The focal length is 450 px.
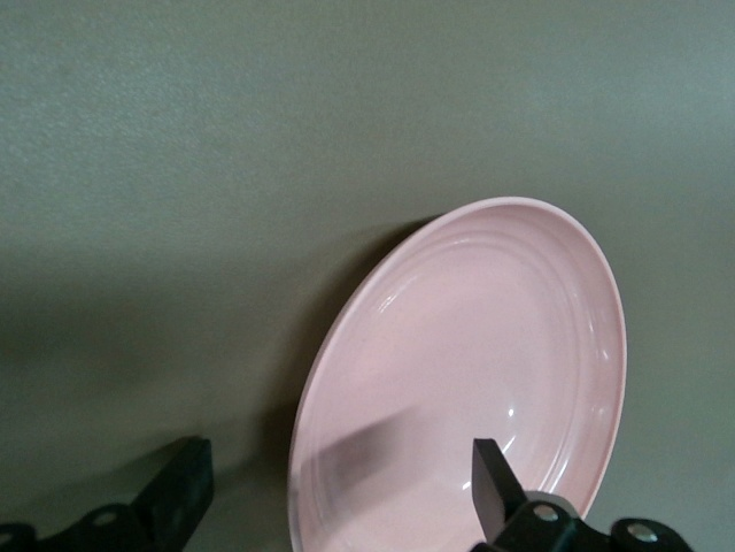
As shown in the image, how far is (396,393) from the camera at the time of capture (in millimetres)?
189

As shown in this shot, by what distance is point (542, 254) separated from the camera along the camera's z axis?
0.720 feet

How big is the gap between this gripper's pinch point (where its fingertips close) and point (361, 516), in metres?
0.04

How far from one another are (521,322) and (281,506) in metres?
0.14

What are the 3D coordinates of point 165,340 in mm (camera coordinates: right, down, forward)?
(-65, 19, 140)

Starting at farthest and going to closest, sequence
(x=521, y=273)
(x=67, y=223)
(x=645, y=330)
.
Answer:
(x=645, y=330) → (x=521, y=273) → (x=67, y=223)

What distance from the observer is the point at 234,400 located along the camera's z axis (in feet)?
0.50

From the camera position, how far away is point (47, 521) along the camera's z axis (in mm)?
128

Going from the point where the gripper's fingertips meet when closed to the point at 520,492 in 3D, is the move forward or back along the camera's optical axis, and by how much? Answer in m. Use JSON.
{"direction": "back", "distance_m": 0.049}

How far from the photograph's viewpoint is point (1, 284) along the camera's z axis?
0.381 ft

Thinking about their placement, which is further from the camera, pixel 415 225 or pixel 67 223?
pixel 415 225

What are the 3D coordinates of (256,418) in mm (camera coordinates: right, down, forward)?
(-41, 49, 159)

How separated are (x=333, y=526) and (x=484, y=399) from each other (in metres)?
0.09

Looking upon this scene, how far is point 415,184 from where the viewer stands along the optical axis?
18.7 centimetres

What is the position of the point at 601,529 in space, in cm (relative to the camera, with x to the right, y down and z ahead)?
(15.9, 17.2, 30.5)

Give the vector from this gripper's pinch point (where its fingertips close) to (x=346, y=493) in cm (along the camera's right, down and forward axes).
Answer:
(0.0, 2.4, 1.5)

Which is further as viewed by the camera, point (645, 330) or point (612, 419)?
point (645, 330)

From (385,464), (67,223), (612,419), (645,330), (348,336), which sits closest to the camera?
(67,223)

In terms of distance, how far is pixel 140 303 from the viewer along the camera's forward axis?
5.30 inches

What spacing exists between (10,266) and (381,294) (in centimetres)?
11.4

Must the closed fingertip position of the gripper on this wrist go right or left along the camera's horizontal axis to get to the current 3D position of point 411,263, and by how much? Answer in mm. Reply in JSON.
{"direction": "right", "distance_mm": 27}

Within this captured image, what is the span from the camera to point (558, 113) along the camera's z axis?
23.3 centimetres

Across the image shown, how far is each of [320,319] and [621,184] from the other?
0.22 metres

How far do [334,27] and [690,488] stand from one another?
1.502 ft

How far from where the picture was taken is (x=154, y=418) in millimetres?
140

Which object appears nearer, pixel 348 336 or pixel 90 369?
pixel 90 369

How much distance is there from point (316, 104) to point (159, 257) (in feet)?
0.25
